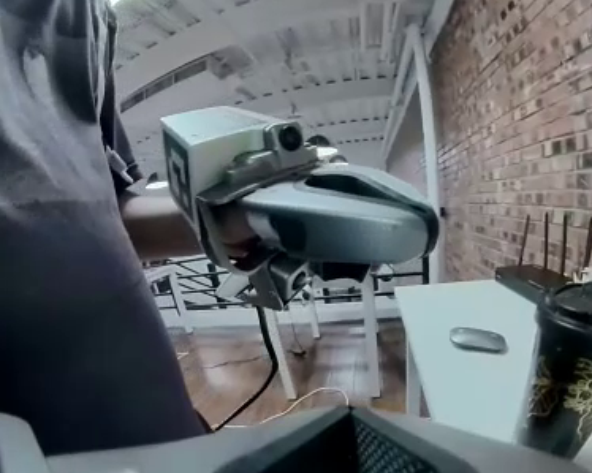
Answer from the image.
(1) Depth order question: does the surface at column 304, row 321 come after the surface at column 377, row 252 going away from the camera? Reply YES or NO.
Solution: YES
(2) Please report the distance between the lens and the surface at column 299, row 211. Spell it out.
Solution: one hundred six millimetres
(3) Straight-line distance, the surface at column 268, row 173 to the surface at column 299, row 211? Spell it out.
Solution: fifty-two millimetres
